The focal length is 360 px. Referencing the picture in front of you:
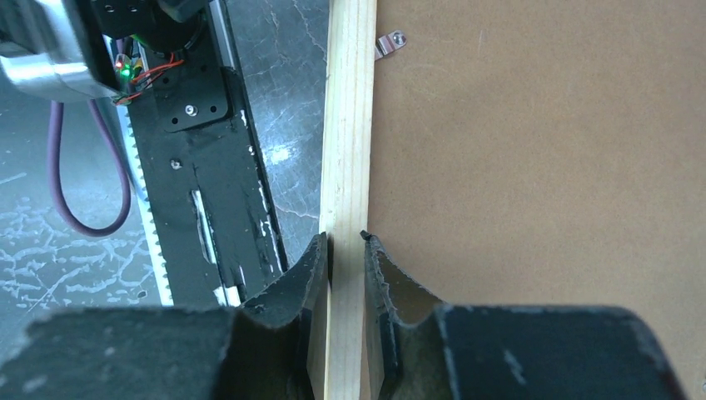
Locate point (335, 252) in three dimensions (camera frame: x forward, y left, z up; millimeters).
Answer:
(147, 6, -21)

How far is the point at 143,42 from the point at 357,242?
28.0 cm

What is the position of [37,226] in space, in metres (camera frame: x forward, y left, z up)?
(0.364, 0.320, -0.025)

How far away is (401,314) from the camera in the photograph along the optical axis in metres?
0.071

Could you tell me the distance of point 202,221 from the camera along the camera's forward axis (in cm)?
34.1

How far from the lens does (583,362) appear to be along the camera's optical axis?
0.030 metres

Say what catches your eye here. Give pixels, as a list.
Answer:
- little metal clip (387, 43)

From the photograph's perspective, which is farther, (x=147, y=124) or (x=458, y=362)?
(x=147, y=124)

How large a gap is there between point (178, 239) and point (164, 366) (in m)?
0.348

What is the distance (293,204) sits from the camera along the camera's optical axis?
333 mm

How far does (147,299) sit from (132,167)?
0.426 feet

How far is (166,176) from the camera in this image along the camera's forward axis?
13.55 inches

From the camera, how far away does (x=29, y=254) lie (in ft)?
1.197

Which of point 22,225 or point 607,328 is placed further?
point 22,225

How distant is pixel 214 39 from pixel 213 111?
0.220 feet

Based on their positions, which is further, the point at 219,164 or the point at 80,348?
the point at 219,164

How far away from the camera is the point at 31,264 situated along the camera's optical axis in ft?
1.197

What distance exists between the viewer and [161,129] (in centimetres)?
34.4
